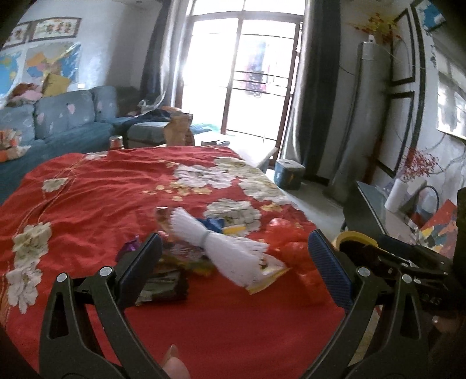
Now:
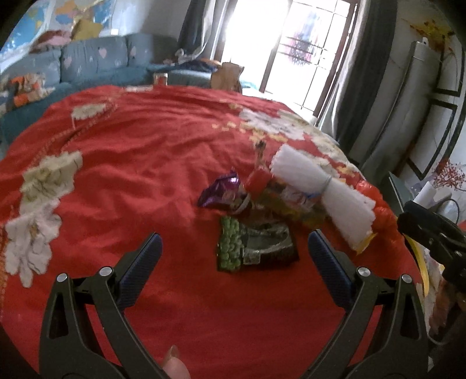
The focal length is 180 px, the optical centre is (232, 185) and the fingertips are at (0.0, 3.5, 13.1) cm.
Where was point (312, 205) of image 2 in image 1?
[200, 256]
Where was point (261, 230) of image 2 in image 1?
[158, 277]
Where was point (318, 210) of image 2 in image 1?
[206, 259]
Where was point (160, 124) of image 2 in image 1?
[104, 196]
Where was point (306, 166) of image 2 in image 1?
[188, 226]
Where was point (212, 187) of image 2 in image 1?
[123, 249]
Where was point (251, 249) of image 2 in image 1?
[146, 291]
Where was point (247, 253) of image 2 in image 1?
[144, 293]
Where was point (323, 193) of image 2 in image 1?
[203, 246]
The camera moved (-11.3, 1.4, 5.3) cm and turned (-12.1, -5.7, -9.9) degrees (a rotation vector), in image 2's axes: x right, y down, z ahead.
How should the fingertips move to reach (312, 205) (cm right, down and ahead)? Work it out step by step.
Match in image 1: (200, 256)
Lens distortion: too large to triangulate
Estimated depth: about 17.5 cm
Right of the camera: about 8.4 cm
Down from the camera: about 2.1 cm
Offset = (right, down, depth) - fingertips = (8.4, 2.1, 17.5) - (0.0, 3.5, 13.1) = (8.4, -1.4, 4.4) cm
Would the fingertips close on that exact spot? no
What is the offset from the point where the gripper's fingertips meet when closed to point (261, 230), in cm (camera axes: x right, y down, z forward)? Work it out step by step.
Match in image 1: (158, 277)
Lens distortion: too large to triangulate
Estimated depth: about 15.8 cm
Right of the camera = (x - centre x) * depth / focal length = (261 - 232) * 15.8 / 180 = 2.5 cm
Down from the camera = (y - centre y) * depth / focal length = (230 - 185) * 15.8 / 180 = 4.0 cm
Offset = (right, down, depth) - fingertips = (2.5, 4.0, 15.8) - (0.0, 3.5, 13.1) = (2.5, 0.5, 2.7) cm
Would the fingertips close on that exact spot? no
